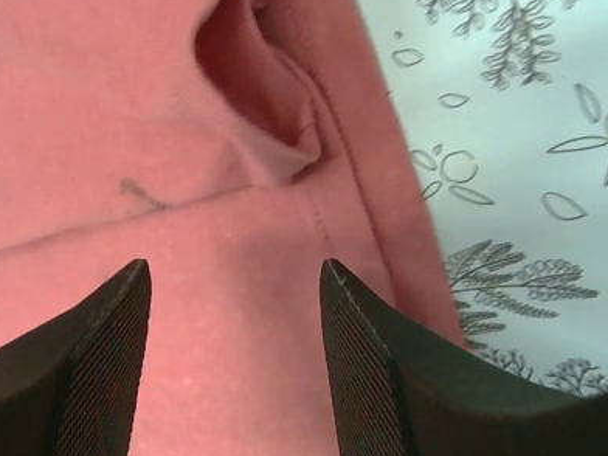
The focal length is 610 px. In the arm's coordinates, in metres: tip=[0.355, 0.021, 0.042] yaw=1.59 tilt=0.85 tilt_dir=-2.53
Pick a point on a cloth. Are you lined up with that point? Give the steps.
Cloth: pixel (185, 115)
Going straight down, the gripper lands at: (290, 246)
Error right in the picture ≈ -0.027 m
Error up in the picture ≈ 0.037 m
Picture right, in the arm's axes = (cos(yaw), sin(yaw)) = (cos(1.59), sin(1.59)) = (-0.019, 1.000)
Picture up, in the arm's axes = (-sin(yaw), cos(yaw)) = (-1.000, -0.019)
Move = error right × picture right + error up × picture up = -0.027 × (-0.019, 1.000) + 0.037 × (-1.000, -0.019) = (-0.036, -0.028) m
New position = tip + move = (0.355, 0.021) + (-0.036, -0.028) = (0.319, -0.007) m
Length of the move = √((-0.036)² + (-0.028)²) = 0.046 m
Lined up (within 0.02 m)? 0.046 ≥ 0.02, so no
